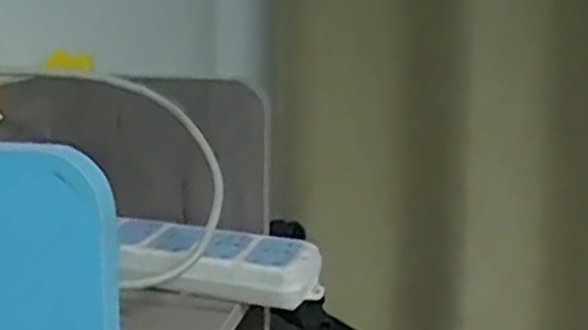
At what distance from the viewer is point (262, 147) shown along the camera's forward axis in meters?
0.65

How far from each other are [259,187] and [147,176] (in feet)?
0.38

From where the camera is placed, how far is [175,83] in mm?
679

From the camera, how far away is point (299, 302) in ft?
1.97

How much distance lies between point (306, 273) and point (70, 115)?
0.887 feet

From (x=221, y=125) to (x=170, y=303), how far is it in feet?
0.52

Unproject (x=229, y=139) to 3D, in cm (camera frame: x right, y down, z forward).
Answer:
(-5.5, -2.2, 67.3)

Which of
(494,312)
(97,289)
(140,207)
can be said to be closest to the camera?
(97,289)

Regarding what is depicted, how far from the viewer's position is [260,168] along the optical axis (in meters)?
0.66

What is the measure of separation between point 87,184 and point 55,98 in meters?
0.38

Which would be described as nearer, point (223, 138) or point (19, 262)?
point (19, 262)

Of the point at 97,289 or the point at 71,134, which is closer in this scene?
the point at 97,289

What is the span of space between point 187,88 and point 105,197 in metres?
0.32

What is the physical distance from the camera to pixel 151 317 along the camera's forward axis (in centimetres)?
57.6

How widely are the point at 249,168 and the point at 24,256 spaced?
0.30 m

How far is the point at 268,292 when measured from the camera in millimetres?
586

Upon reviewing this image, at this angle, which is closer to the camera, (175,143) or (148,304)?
(148,304)

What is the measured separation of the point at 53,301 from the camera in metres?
0.39

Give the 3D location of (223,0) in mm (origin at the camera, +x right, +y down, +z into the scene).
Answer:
(-120, -282, 1359)

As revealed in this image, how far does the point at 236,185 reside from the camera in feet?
2.24

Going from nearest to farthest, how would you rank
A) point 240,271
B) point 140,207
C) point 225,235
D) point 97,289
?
point 97,289, point 240,271, point 225,235, point 140,207

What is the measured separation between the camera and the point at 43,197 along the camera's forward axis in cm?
36.3

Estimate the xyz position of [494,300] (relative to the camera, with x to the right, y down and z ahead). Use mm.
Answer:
(353, 240, 1441)
